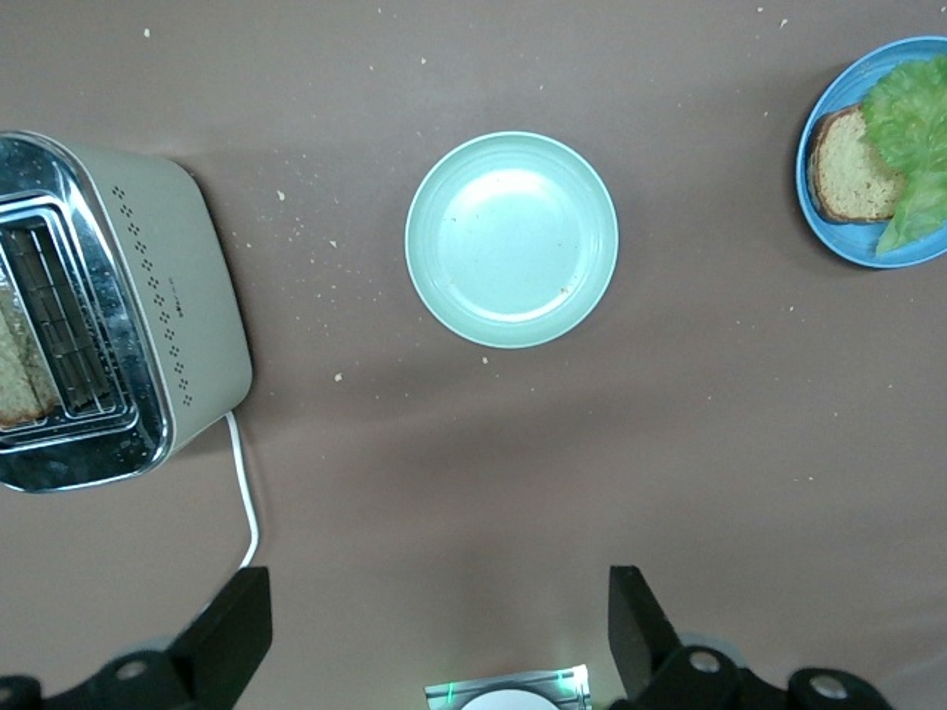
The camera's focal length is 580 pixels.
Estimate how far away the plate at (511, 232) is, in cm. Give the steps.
Real size ≈ 19.8 cm
Opposite edges: (511, 132), (511, 346)
Size in the image = 346 − 132 = 214 px
Distance from the camera = focal length × real size / size in the image = 580 × 19.8 / 214 = 53.7 cm
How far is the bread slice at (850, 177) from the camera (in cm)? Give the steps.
Real size ≈ 10.8 cm
Opposite edges: (817, 123), (877, 220)
Size in the image = √((877 − 817)² + (220 − 123)²) = 114 px
Distance from the camera = focal length × real size / size in the image = 580 × 10.8 / 114 = 54.9 cm
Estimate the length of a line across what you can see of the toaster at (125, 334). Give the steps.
Real size ≈ 24.6 cm
Opposite edges: (125, 153), (125, 477)
Size in the image = 477 − 153 = 324 px
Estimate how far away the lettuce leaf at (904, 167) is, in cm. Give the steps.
Real size ≈ 16.1 cm
Opposite edges: (904, 62), (904, 244)
Size in the image = 244 − 62 = 182 px
Distance from the camera = focal length × real size / size in the image = 580 × 16.1 / 182 = 51.3 cm
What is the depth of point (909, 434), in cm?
60.4
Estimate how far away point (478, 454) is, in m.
0.610
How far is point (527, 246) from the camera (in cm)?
55.2
